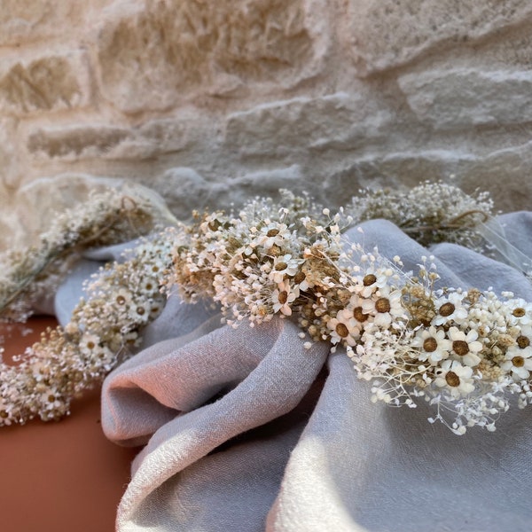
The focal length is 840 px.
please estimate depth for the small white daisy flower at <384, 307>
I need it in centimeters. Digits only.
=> 33.6
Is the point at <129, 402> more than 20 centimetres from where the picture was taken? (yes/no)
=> yes
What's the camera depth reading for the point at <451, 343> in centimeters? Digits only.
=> 32.9
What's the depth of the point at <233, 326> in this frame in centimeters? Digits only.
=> 35.8
